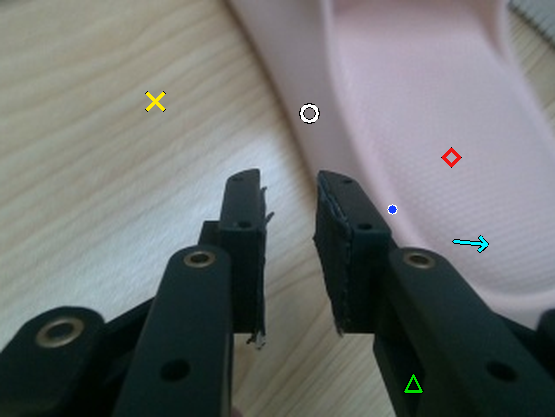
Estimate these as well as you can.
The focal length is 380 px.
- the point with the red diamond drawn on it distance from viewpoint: 4.8in
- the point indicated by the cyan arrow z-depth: 4.5in
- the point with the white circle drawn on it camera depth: 5.4in
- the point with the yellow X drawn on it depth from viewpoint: 5.7in
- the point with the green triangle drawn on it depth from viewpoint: 2.7in
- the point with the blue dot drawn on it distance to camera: 4.5in
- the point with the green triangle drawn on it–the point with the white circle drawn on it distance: 3.8in
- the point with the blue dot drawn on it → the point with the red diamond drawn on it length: 1.1in
